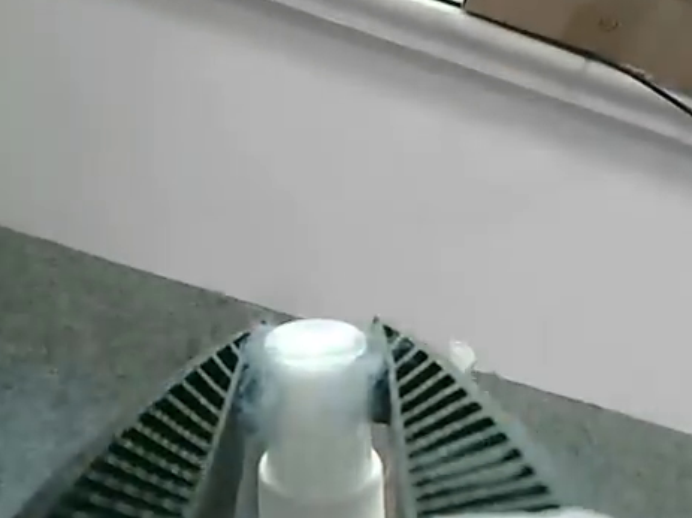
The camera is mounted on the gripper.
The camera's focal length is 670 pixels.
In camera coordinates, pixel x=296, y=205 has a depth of 0.499 metres.
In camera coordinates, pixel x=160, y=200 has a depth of 0.496 metres.
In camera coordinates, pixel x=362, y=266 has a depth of 0.527 metres.
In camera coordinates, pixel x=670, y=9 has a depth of 0.344 metres.
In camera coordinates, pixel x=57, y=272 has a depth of 0.505 metres.
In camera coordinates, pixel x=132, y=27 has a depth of 0.430 metres.
